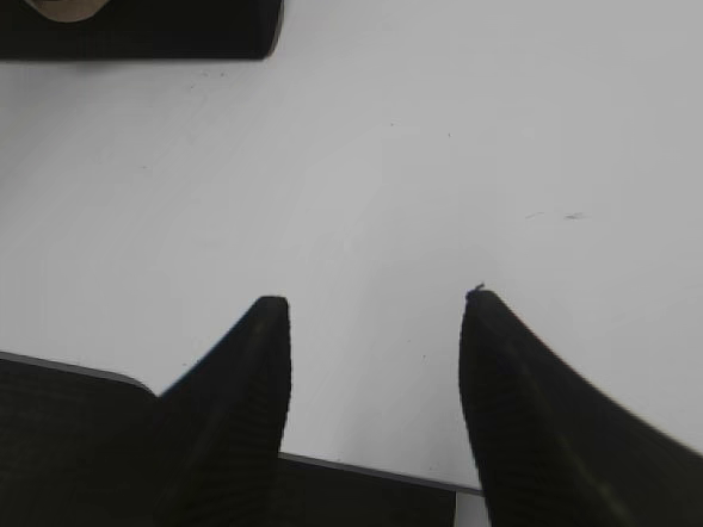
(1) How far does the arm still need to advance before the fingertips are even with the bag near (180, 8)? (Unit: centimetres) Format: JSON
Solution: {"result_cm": 35}
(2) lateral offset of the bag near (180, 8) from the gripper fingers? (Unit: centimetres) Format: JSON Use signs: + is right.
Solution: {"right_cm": -13}
